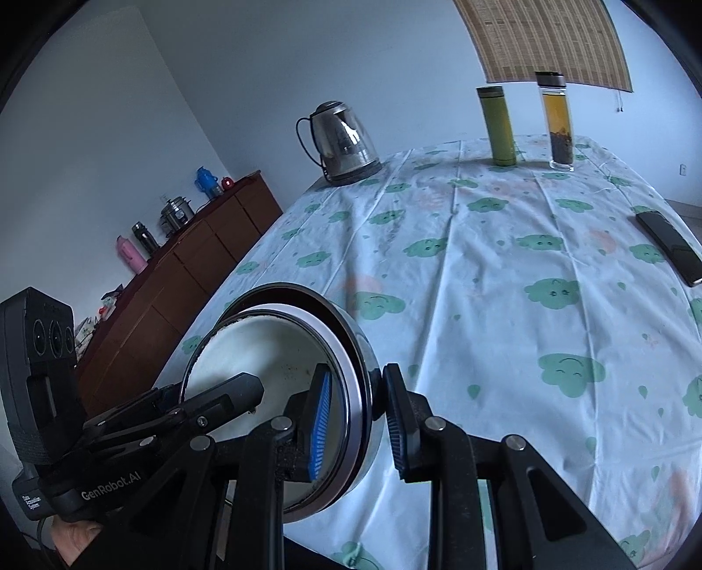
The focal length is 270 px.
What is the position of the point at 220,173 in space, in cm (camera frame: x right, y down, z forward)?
(-141.8, -137.0, 239.9)

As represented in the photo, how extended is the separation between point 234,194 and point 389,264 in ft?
7.442

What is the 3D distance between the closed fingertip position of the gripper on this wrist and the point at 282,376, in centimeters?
4.9

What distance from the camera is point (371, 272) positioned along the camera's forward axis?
37.7 centimetres

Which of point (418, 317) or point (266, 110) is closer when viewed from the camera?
point (418, 317)

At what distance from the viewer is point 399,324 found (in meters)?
0.294

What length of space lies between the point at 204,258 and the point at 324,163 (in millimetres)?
1636

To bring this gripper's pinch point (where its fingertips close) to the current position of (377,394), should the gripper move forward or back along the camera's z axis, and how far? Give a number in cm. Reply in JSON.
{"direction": "back", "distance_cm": 2.2}

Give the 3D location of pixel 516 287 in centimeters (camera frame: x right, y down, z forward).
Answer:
(18.1, -1.6, 26.1)

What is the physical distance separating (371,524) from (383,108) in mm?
2117

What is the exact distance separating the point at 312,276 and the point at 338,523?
0.351 meters

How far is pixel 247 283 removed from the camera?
51.7cm

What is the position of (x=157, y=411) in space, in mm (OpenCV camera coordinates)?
(-137, 77, 141)

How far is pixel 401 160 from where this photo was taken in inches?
27.92

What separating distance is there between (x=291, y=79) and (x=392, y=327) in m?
2.229

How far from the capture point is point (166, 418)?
0.090 metres

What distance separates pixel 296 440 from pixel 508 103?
2.035 metres

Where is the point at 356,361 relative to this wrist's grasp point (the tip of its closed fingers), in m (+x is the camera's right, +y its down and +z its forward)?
(0.000, -0.012, -0.019)

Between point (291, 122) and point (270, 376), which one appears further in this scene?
point (291, 122)

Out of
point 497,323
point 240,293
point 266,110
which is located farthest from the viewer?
point 266,110

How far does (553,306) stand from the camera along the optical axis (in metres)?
0.225

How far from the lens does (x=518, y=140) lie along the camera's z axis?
56.4 cm

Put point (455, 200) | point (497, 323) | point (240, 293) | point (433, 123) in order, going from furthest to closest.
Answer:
point (433, 123) > point (240, 293) > point (455, 200) > point (497, 323)

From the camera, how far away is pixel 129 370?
134.8 cm

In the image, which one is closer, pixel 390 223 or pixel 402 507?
pixel 402 507

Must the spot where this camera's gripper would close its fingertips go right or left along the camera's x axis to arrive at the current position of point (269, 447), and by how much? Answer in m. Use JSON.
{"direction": "left", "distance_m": 0.025}

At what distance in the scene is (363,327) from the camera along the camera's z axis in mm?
306
